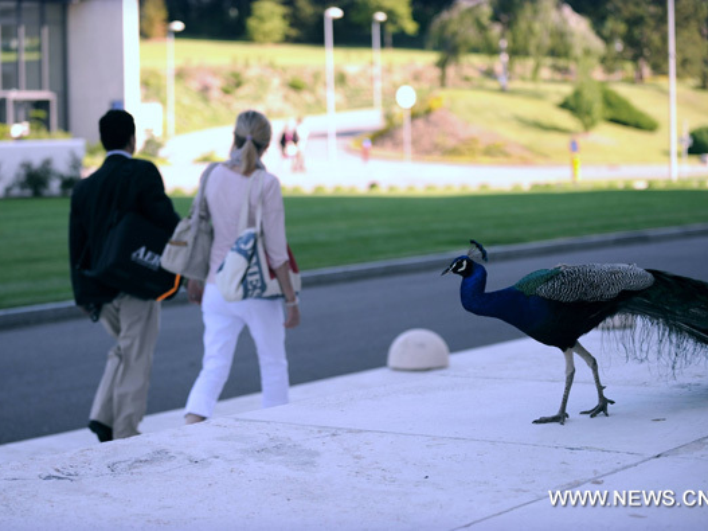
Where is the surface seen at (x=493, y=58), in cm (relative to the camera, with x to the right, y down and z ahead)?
(710, -1051, 6351)

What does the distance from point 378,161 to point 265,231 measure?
45.0 meters

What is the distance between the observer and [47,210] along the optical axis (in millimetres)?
26552

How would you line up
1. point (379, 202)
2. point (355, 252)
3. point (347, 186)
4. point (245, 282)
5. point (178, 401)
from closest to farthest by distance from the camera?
point (245, 282), point (178, 401), point (355, 252), point (379, 202), point (347, 186)

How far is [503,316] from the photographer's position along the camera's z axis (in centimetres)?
578

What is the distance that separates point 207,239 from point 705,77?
7177cm

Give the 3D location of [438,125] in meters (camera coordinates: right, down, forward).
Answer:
(3.80, -6.28, 56.19)

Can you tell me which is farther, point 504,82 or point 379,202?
point 504,82

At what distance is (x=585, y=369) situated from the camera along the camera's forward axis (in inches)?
316

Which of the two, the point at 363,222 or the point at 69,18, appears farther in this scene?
the point at 69,18

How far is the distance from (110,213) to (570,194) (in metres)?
27.2

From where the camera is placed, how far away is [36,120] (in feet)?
167

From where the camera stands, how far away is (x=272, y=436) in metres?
6.09

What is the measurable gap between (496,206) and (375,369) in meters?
18.5

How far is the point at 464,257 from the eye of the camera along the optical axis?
5829mm

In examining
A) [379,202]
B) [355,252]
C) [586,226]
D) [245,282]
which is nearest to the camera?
[245,282]

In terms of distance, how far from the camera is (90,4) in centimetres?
5208

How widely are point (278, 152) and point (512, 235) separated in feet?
110

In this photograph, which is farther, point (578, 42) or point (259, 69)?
point (259, 69)

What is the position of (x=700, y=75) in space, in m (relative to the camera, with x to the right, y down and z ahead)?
(20.59, -11.25, 74.28)

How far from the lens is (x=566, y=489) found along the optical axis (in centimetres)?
482

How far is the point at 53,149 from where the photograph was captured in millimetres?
32519

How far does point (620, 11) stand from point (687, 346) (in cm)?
7619
